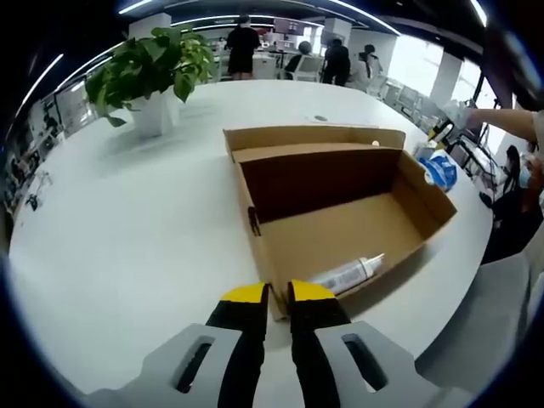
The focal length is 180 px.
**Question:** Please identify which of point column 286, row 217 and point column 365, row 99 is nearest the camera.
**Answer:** point column 286, row 217

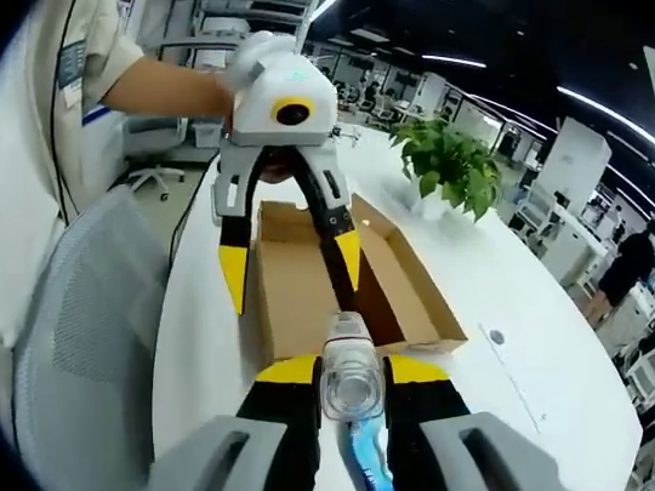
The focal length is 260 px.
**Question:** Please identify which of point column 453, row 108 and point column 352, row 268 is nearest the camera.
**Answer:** point column 352, row 268

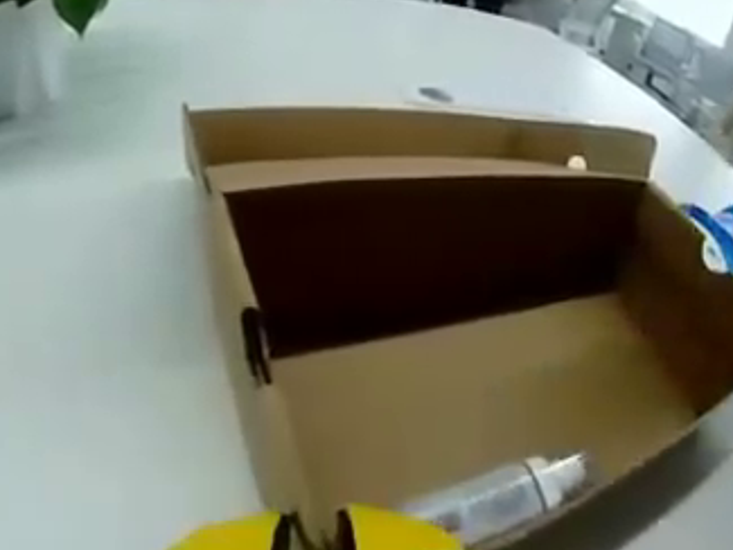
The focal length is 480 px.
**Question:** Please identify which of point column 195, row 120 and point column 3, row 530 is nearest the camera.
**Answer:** point column 3, row 530

